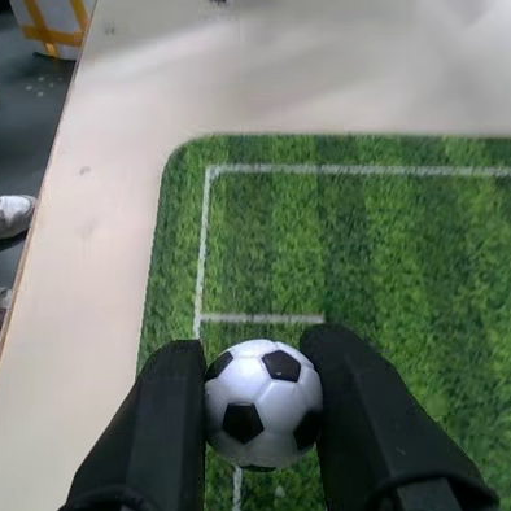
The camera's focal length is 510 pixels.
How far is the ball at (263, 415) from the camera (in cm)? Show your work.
Actual size ≈ 2.2 cm
Edges: (263, 339), (263, 470)
Size in pixels = 470 - 339 = 131 px
Depth = focal length * actual size / size in pixels = 510 * 2.2 / 131 = 8.6 cm
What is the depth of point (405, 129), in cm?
15.9
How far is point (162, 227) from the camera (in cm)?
14.2
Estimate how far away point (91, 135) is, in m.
0.16
